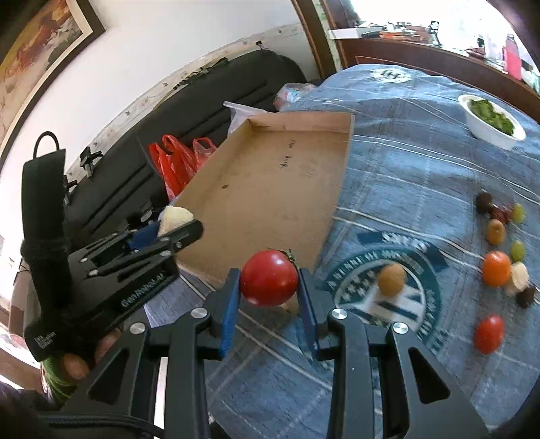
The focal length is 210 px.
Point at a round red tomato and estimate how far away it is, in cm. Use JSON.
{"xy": [269, 278], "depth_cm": 10.2}
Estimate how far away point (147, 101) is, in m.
0.963
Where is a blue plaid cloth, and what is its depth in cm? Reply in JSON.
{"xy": [417, 168], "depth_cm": 21.6}
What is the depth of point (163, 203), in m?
0.975
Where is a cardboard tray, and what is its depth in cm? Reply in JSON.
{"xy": [269, 188], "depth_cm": 28.1}
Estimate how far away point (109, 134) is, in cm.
94.0
